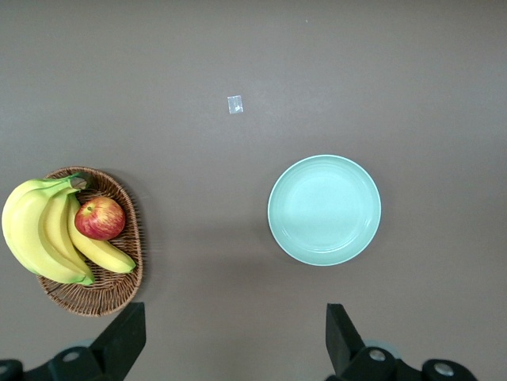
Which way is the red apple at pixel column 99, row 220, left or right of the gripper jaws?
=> left
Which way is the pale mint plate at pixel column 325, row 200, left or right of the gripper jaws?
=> right
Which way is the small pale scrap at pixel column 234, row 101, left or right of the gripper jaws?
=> left
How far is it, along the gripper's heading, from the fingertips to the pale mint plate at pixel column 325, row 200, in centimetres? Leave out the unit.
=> 39.3
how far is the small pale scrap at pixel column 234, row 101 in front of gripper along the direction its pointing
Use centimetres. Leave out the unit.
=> 39.7
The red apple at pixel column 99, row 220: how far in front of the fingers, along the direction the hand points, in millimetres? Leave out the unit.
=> 344
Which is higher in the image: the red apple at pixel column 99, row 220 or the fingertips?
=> the red apple at pixel column 99, row 220
